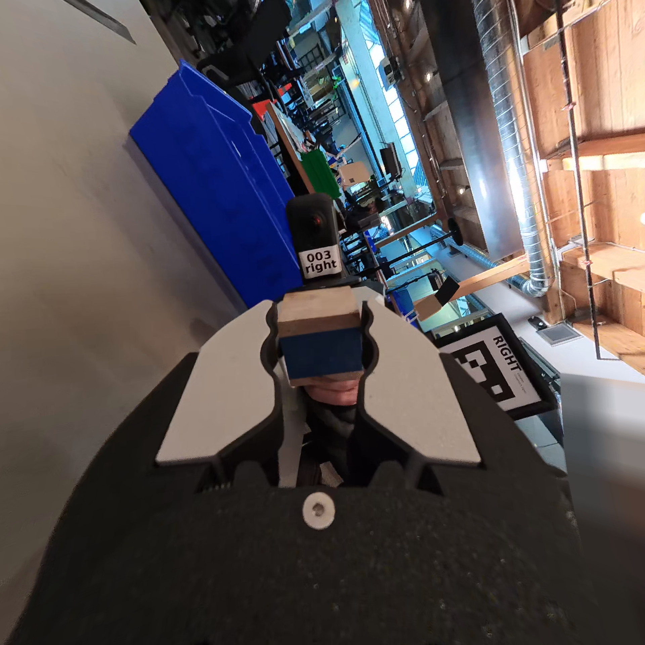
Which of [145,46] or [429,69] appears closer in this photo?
[145,46]

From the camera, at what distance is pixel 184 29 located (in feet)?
9.251

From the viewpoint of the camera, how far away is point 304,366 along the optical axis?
13.6 centimetres

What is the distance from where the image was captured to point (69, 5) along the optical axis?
1.021ft

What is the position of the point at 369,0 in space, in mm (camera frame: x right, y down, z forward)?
(823, -5662, 4754)

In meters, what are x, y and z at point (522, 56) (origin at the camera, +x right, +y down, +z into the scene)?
(2.164, -2.878, 2.933)

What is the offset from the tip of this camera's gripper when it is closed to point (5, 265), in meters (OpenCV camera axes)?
(-0.191, -0.025, 0.021)

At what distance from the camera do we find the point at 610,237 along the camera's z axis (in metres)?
3.311

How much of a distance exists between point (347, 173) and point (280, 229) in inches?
87.11

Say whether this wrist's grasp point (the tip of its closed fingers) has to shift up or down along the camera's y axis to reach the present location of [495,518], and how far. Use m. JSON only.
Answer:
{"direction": "down", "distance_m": 0.047}

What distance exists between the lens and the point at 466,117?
340.2 cm

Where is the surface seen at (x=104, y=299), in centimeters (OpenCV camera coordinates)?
(-16.9, -1.8, 21.0)

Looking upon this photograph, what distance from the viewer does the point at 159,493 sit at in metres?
0.055

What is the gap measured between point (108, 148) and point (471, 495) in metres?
0.398

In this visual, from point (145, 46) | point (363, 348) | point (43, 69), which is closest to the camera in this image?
point (363, 348)

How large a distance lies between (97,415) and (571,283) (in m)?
5.394

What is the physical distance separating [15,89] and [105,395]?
0.836 ft

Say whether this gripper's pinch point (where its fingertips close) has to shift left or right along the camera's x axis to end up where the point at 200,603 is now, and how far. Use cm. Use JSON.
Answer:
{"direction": "left", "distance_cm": 1.6}

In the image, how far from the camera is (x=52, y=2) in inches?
11.42

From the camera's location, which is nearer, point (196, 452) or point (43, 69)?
point (196, 452)

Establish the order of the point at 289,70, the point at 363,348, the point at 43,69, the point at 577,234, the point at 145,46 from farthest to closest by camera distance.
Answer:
the point at 289,70 → the point at 577,234 → the point at 145,46 → the point at 43,69 → the point at 363,348

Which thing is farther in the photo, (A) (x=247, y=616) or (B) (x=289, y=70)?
(B) (x=289, y=70)

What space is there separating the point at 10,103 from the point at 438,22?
14.872 ft

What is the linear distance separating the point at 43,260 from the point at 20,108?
13.7 centimetres

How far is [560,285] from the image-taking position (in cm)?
377.7

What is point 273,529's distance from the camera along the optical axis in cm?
4.7

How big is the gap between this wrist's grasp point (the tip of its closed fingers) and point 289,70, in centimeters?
629.3
